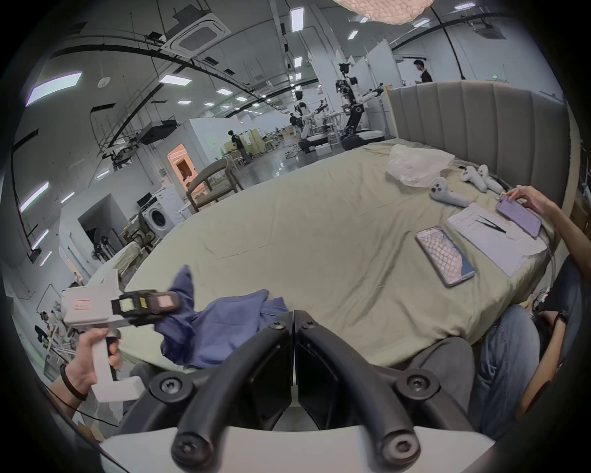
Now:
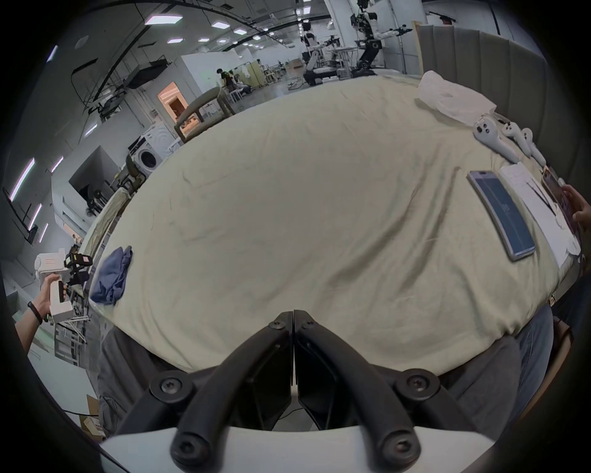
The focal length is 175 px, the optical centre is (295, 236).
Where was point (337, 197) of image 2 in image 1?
[323, 268]
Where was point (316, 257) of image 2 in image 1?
[311, 304]
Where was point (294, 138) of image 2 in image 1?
[294, 223]
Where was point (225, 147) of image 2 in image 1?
[240, 224]
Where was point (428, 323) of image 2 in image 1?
[379, 334]
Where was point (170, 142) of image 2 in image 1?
[180, 205]
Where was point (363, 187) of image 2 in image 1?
[339, 259]
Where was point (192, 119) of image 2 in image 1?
[201, 186]
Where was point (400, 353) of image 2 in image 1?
[363, 352]
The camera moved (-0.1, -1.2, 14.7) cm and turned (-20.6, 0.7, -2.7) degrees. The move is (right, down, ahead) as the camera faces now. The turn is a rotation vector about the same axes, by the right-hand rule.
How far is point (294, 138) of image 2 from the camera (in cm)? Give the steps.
In image 1: (294, 223)
Lens distortion: too large to triangulate
Estimated depth ≈ 37.0 cm
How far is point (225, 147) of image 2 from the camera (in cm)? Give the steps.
In image 1: (240, 224)
Lens distortion: too large to triangulate
Estimated depth ≈ 50.7 cm
